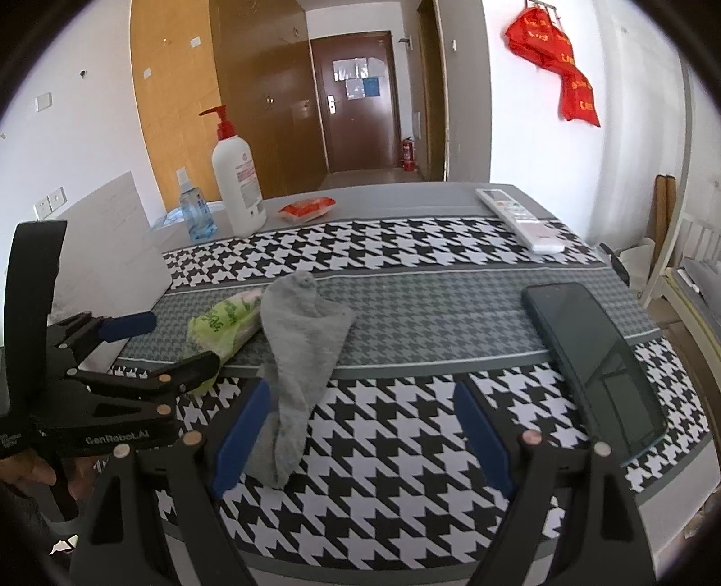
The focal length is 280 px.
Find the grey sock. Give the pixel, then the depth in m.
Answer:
[302, 352], 0.163 m

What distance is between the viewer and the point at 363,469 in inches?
4.99

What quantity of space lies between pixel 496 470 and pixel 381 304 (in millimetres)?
169

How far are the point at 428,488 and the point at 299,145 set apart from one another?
275.8 centimetres

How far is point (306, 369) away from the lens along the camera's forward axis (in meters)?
0.156

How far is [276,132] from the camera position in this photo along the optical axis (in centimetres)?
169.1

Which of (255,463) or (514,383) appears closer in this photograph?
(255,463)

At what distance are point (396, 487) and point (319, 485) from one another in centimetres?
4.0

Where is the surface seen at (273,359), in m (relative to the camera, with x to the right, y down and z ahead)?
(-0.063, 0.038, 0.191)

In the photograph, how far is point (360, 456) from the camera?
0.133m

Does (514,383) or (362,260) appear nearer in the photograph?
(514,383)

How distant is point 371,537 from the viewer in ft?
0.320

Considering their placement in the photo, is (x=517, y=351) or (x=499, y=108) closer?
(x=517, y=351)

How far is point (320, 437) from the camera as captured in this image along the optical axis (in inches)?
5.64

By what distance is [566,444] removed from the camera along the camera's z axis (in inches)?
4.45

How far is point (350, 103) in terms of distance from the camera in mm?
2851

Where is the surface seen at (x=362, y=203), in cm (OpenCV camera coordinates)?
(0.1, -15.8, 40.2)

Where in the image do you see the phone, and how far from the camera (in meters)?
[595,361], 0.138 meters

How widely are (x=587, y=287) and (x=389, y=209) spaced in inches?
10.86
